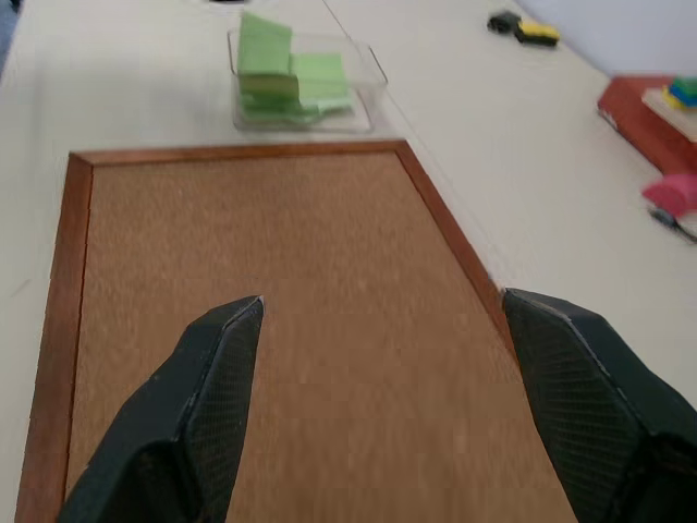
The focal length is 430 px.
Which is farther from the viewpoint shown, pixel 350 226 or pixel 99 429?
pixel 350 226

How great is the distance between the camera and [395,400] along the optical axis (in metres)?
0.248

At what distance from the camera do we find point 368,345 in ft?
0.877

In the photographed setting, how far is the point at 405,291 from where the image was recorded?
0.301 meters

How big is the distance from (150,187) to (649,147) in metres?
0.534

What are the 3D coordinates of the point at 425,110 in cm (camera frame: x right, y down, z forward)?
(9.2, -17.1, 48.2)

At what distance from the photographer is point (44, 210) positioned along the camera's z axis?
291 millimetres

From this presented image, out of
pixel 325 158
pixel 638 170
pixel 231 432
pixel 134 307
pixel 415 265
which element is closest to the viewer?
pixel 231 432

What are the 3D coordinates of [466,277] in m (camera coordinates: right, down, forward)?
(0.092, 0.011, 0.320)

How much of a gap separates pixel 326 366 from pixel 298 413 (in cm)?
3.2

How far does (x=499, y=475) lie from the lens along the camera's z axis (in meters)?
0.230

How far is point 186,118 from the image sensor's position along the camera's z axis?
1.272 ft

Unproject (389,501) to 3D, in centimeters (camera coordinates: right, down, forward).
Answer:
(2.3, 11.9, 21.2)

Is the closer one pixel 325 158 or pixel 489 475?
pixel 489 475

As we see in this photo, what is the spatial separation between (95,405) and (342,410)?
0.416 feet

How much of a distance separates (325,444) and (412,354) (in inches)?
3.09

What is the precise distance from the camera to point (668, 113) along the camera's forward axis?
0.465 metres

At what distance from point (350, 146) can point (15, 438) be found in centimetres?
31.5

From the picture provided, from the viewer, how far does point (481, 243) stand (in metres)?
0.356

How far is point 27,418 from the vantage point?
20.6 cm

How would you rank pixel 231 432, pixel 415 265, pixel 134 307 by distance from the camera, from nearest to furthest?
pixel 231 432 < pixel 134 307 < pixel 415 265

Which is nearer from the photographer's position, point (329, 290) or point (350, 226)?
point (329, 290)

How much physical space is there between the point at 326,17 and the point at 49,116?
40.1 cm
